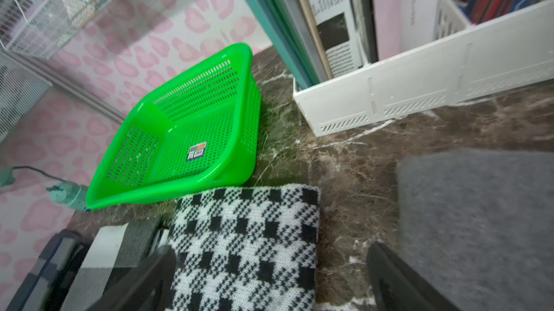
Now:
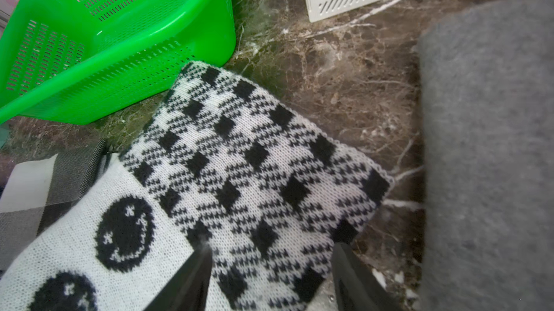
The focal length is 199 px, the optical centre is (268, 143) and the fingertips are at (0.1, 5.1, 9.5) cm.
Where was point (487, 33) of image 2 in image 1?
[441, 179]
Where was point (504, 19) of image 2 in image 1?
[452, 170]
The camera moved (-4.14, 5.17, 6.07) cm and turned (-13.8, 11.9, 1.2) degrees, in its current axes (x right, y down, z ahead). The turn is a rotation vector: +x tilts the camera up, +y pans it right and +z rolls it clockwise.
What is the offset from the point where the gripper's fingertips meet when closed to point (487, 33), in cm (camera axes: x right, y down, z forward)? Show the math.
Same point in image 1: (441, 179)
Lens distortion: small
With the camera's turn undone = (441, 179) rotated by (13.8, -11.9, -1.2) degrees = (378, 126)
Shift in x = 378 - 487 = -109 px
Pixels from centre = 378 - 268 = 110 px
Depth = (focal length * move right - pixels from centre * move ahead) / shift = (199 * (-4.14) - 110 * 6.07) / (-109) = (-823.86 - 667.7) / (-109) = -1491.56 / (-109) = 13.7 cm
Right of the camera ≈ 15.1 cm
Down from the camera ≈ -7.1 cm
From the fingertips = (right, down, depth) - fingertips = (15.1, -7.1, 13.7) - (0.1, 5.1, 9.5) = (15.0, -12.2, 4.2) cm
If I closed now, would that point be between the fingertips? no
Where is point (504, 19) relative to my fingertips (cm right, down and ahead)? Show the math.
Same point in image 1: (452, 170)
Lens distortion: small
With the camera's turn undone = (452, 170) rotated by (13.8, -11.9, -1.2) degrees = (387, 118)
Shift in x = 387 - 504 = -117 px
Pixels from centre = 387 - 268 = 119 px
Depth = (focal length * move right - pixels from centre * move ahead) / shift = (199 * (-4.14) - 119 * 6.07) / (-117) = (-823.86 - 722.33) / (-117) = -1546.19 / (-117) = 13.2 cm
Right of the camera ≈ 15.7 cm
Down from the camera ≈ -7.7 cm
From the fingertips = (right, down, depth) - fingertips = (15.7, -7.7, 13.2) - (0.1, 5.1, 9.5) = (15.6, -12.8, 3.7) cm
If I closed now, would that point be between the fingertips? no
